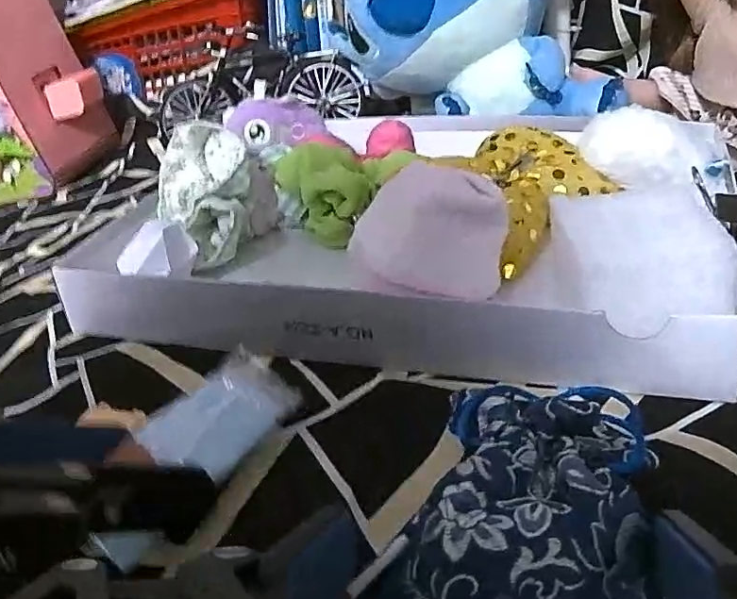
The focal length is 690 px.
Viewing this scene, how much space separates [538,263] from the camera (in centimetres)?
29.9

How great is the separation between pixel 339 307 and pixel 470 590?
0.462 ft

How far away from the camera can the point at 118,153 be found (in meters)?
0.642

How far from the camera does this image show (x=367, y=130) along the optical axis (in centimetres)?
45.7

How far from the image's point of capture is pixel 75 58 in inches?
24.13

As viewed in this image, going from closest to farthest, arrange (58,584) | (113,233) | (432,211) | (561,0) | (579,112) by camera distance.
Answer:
1. (58,584)
2. (432,211)
3. (113,233)
4. (579,112)
5. (561,0)

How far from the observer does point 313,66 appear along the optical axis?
1.797 ft

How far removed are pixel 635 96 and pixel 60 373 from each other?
389 mm

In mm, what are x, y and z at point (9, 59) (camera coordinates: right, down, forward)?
(-324, -211, 539)

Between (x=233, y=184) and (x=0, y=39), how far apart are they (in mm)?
367

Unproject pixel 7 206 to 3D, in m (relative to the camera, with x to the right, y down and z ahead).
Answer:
(-0.327, -0.086, 0.569)

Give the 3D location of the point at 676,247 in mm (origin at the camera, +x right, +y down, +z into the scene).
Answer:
(100, -18, 216)

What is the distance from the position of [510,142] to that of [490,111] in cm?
10.1

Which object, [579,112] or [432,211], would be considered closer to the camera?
[432,211]

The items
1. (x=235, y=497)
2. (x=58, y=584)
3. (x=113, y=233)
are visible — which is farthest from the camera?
(x=113, y=233)

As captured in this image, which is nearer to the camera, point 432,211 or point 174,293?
point 432,211

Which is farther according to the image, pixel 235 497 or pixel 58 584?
pixel 235 497

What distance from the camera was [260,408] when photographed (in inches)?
9.06

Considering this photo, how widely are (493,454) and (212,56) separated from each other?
545mm

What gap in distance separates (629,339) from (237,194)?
21.5cm

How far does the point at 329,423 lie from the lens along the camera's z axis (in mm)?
239

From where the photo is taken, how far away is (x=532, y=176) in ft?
1.081

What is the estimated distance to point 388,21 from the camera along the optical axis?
1.397ft
